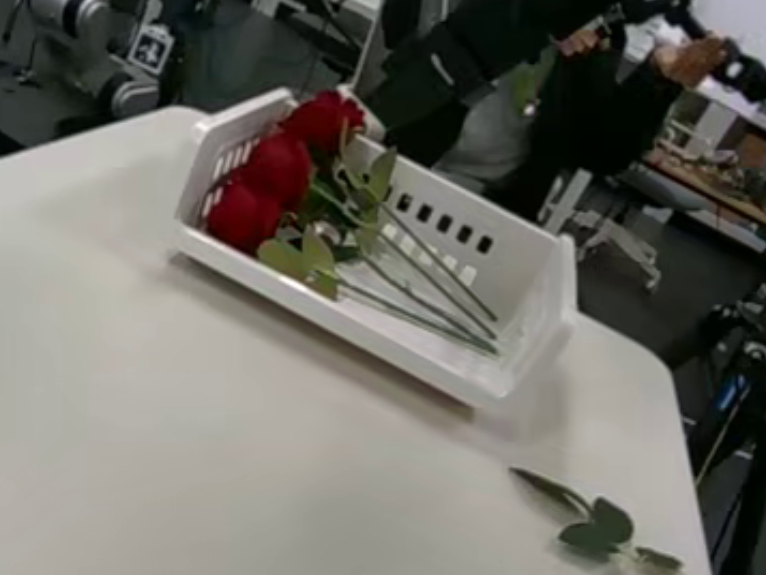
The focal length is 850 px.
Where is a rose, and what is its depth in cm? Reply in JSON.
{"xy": [327, 121], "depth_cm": 86.4}
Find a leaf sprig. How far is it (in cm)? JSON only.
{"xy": [601, 531], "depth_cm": 66.0}
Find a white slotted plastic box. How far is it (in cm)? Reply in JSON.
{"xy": [537, 269], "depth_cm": 91.2}
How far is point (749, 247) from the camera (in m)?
5.439
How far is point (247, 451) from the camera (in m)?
0.578
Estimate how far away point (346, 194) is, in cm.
87.5
